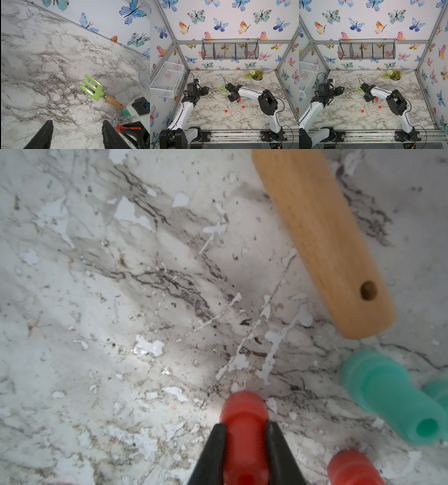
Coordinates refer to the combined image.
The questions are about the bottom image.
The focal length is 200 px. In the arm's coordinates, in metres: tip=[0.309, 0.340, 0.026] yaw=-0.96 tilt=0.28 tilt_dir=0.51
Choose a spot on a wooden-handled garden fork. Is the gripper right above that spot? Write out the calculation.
Wooden-handled garden fork: pixel (325, 235)
Going straight down, the gripper lands at: (241, 436)
Offset right in the image ≈ 0.029 m
Offset up in the image ≈ 0.082 m
Image right, in the arm's axes = (cos(yaw), sin(yaw)) = (cos(-0.96), sin(-0.96)) = (0.574, -0.819)
Image up, in the arm's axes = (-sin(yaw), cos(yaw)) = (0.819, 0.574)
Move = offset right · image right + offset up · image up = 0.029 · (0.574, -0.819) + 0.082 · (0.819, 0.574) = (0.084, 0.023) m
New position = tip + move = (0.309, 0.340) + (0.084, 0.023) = (0.393, 0.363) m
Length of the move = √(0.084² + 0.023²) = 0.087 m
Lined up (within 0.02 m)? 0.087 ≥ 0.02, so no
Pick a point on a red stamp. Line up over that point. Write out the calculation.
Red stamp: pixel (243, 457)
Going straight down, the gripper lands at: (241, 436)
Offset right in the image ≈ 0.000 m
Offset up in the image ≈ 0.007 m (measured in the arm's xy plane; from this camera angle, the point appears below the landing spot)
Image right, in the arm's axes = (cos(yaw), sin(yaw)) = (cos(-0.96), sin(-0.96)) = (0.574, -0.819)
Image up, in the arm's axes = (-sin(yaw), cos(yaw)) = (0.819, 0.574)
Move = offset right · image right + offset up · image up = 0.000 · (0.574, -0.819) + 0.007 · (0.819, 0.574) = (0.006, 0.004) m
New position = tip + move = (0.309, 0.340) + (0.006, 0.004) = (0.315, 0.344) m
Length of the move = √(0.006² + 0.004²) = 0.007 m
Already lined up (within 0.02 m)? 0.007 < 0.02, so yes
